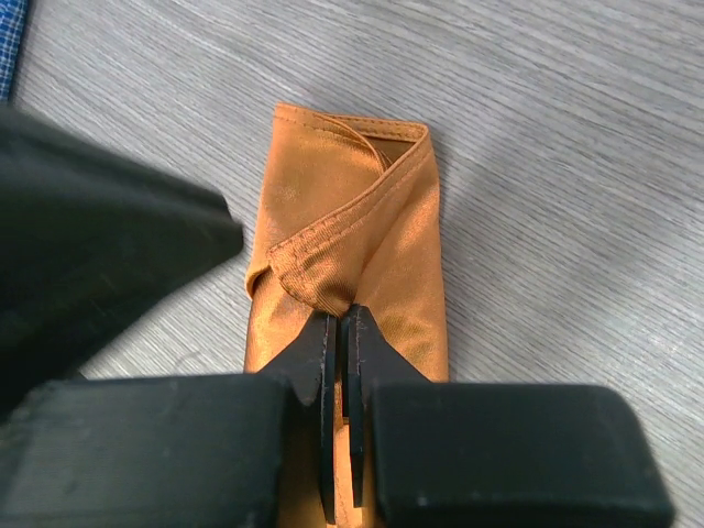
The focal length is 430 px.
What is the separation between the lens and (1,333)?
3.52 inches

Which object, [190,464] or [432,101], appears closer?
[190,464]

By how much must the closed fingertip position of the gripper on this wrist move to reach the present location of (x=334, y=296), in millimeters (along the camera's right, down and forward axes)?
(-3, -8, -22)

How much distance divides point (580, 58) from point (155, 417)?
6.72 inches

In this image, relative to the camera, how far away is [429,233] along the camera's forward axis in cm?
16.5

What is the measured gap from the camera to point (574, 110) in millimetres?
151

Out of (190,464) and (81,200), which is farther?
(81,200)

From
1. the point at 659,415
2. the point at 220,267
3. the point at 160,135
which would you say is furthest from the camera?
the point at 160,135

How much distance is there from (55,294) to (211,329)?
0.465 ft

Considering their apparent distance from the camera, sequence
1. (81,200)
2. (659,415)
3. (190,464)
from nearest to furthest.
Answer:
(190,464)
(81,200)
(659,415)

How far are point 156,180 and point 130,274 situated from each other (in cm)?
2.7

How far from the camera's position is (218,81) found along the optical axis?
210 millimetres

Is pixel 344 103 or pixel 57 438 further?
pixel 344 103

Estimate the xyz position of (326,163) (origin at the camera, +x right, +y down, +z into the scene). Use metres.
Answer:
(-0.011, -0.040, 0.173)

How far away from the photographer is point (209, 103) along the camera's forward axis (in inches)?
8.40

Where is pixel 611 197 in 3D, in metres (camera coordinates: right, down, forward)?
(0.091, -0.023, 0.150)

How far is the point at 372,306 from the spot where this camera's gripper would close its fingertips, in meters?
0.011

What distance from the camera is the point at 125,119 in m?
0.237

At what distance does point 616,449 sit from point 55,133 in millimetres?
121

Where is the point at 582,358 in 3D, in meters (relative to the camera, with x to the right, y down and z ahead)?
(0.086, 0.035, 0.160)

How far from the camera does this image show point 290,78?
194 mm

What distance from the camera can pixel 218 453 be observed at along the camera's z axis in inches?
1.24

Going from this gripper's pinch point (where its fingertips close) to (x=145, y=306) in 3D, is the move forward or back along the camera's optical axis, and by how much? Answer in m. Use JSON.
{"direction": "back", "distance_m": 0.033}

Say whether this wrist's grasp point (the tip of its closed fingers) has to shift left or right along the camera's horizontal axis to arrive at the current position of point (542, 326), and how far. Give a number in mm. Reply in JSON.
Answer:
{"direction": "right", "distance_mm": 75}

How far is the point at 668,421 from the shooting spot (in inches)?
5.96

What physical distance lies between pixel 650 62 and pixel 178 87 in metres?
0.205

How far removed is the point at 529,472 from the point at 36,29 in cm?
34.0
